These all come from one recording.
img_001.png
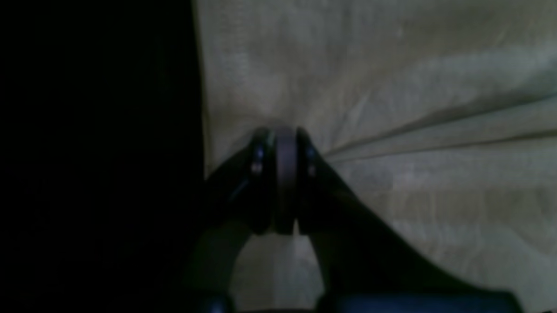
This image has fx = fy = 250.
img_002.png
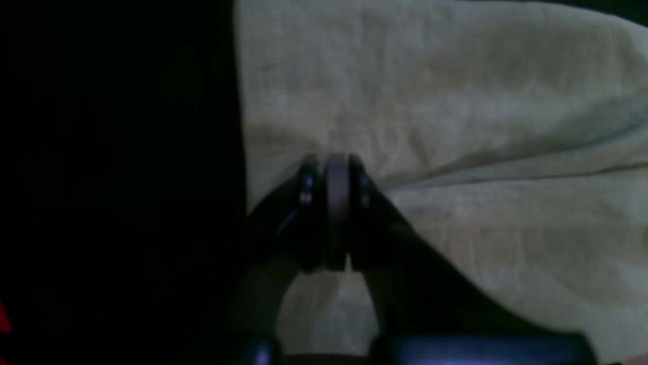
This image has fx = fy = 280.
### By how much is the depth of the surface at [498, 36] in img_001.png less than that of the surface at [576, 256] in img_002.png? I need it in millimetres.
21 millimeters

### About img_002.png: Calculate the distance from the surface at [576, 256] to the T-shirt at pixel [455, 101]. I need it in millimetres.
96 millimeters

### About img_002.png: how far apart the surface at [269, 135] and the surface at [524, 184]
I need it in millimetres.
120 millimeters

